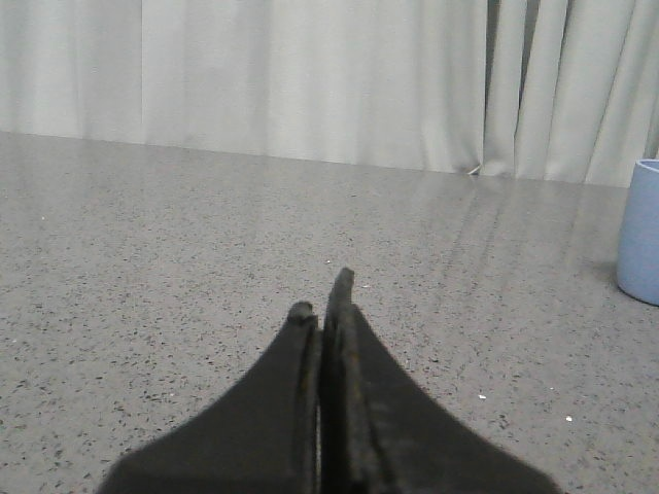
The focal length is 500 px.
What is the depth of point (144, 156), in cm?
69.8
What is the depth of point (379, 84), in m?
0.752
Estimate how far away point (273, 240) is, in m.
0.457
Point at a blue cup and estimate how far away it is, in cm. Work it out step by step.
Pixel: (640, 246)
Opposite edges: (637, 161), (637, 300)
Apparent size = 300 - 161 = 139 px
Actual size ≈ 11.1 cm
Distance from the camera = focal length * actual size / apparent size = 500 * 11.1 / 139 = 39.9 cm
